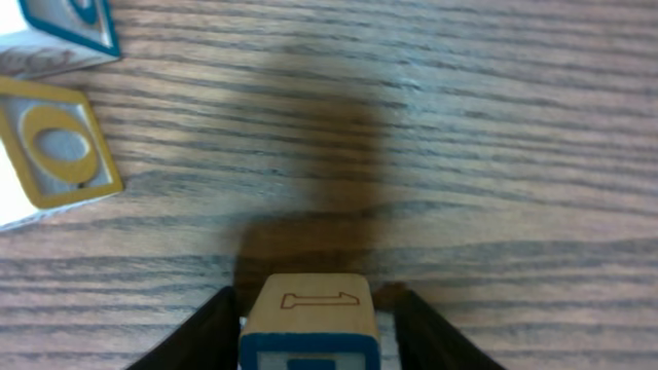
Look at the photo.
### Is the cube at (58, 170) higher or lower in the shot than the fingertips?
higher

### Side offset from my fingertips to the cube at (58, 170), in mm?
left: 62 mm

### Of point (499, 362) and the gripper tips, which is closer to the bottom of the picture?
point (499, 362)

